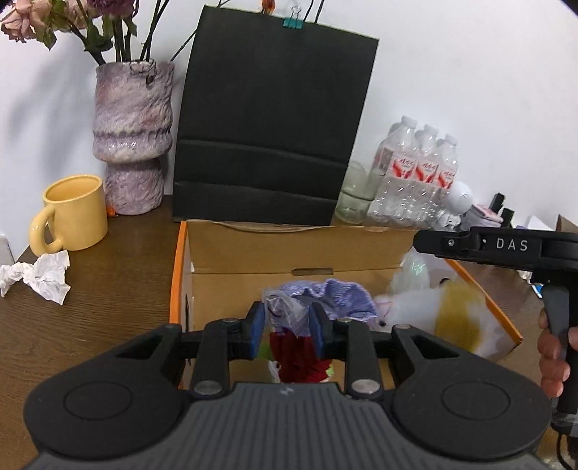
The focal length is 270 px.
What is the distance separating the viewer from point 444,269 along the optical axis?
12.72 inches

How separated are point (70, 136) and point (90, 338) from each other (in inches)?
16.77

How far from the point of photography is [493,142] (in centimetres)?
52.8

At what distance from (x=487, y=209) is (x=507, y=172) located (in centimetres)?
14.5

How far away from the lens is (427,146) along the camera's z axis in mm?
478

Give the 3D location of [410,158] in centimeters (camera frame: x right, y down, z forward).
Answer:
(23.9, -16.3, 47.1)

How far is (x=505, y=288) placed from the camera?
425mm

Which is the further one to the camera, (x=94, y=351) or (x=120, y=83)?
(x=120, y=83)

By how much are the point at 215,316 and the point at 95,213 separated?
21.7 cm

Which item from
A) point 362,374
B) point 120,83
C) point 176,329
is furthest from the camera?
point 120,83

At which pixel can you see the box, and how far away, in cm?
[300,249], 32.5 cm

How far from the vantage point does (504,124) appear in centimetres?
49.9

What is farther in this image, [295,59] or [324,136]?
[324,136]

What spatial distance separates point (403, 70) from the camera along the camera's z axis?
16.41 inches

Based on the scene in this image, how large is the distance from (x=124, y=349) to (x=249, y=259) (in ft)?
0.797

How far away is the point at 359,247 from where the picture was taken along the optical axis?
0.348 m

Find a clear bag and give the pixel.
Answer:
(285, 310)

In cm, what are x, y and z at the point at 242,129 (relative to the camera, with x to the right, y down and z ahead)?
(-6.2, -15.5, 34.6)

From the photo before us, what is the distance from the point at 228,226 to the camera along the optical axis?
285 mm
